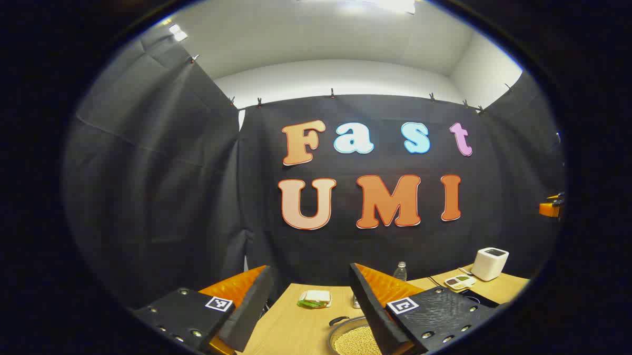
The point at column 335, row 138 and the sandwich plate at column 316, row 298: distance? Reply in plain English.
The point at column 335, row 138 and the sandwich plate at column 316, row 298 sit about 99.9 centimetres from each other.
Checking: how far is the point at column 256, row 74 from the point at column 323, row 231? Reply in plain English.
The distance separating the point at column 256, row 74 and the point at column 323, row 231 is roughly 198.8 centimetres.
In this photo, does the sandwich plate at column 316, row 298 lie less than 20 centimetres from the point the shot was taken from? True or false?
false
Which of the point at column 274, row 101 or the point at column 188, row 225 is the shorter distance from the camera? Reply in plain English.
Of the two, the point at column 274, row 101 and the point at column 188, row 225, the one nearest the camera is the point at column 188, row 225.
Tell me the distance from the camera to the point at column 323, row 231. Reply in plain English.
The range from the camera to the point at column 323, row 231 is 90.4 centimetres.
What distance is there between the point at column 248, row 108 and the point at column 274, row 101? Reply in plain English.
The straight-line distance between the point at column 248, row 108 and the point at column 274, row 101 is 24.1 centimetres.
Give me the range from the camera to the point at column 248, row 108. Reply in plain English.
From the viewpoint of this photo, the point at column 248, row 108 is 130.2 centimetres away.
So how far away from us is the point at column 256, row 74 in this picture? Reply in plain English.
The point at column 256, row 74 lies at roughly 154.5 centimetres from the camera.
